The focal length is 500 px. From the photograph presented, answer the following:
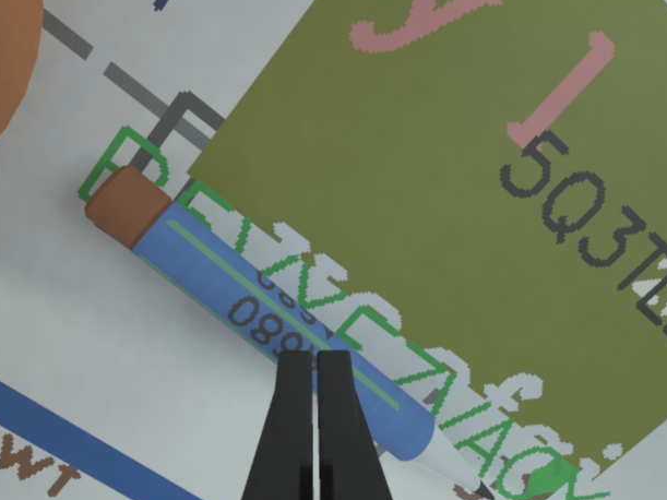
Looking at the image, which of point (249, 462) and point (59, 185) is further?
point (249, 462)

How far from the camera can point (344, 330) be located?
116 millimetres

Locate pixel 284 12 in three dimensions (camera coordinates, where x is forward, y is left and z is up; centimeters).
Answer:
(9.3, 0.9, 4.5)

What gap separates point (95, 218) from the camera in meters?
0.092

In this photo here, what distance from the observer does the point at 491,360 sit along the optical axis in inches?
4.76

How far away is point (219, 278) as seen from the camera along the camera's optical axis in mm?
96

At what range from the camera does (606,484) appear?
0.135 m

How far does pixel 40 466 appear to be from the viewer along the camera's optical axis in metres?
0.123

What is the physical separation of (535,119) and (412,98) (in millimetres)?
26

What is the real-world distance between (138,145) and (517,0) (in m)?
0.079

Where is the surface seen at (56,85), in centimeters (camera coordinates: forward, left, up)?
(9.5, 5.4, 3.2)

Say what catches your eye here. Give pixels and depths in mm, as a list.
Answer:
- marker [264, 313]: 99 mm

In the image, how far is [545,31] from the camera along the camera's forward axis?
9.8 centimetres

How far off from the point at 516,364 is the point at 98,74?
0.112 m

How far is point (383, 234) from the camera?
0.109m

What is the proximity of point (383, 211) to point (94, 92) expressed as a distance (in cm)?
6.3

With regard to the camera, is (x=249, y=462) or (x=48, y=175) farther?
(x=249, y=462)
